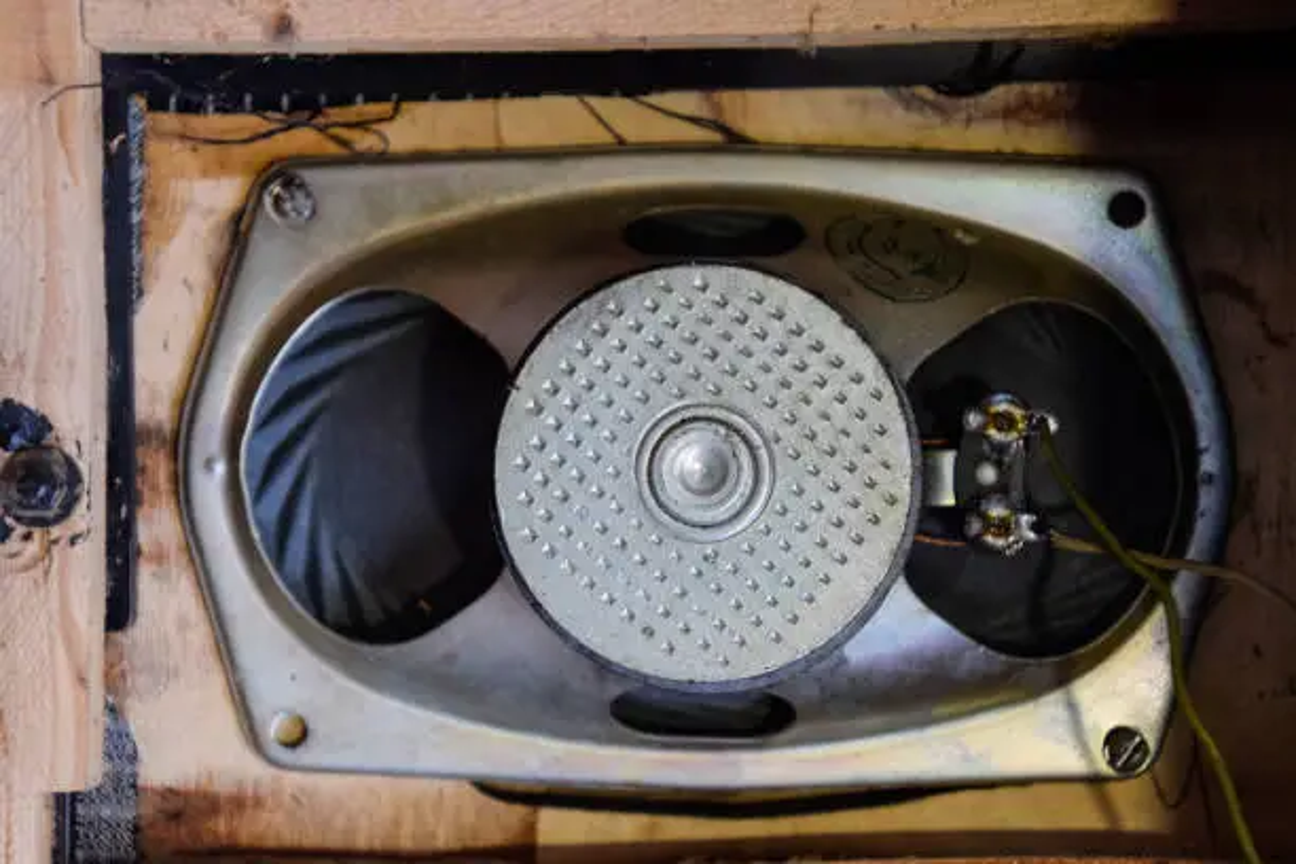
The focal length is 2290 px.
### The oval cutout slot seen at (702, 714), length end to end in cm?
roughly 2.9 cm

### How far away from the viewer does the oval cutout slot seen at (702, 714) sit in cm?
roughly 36.0 cm

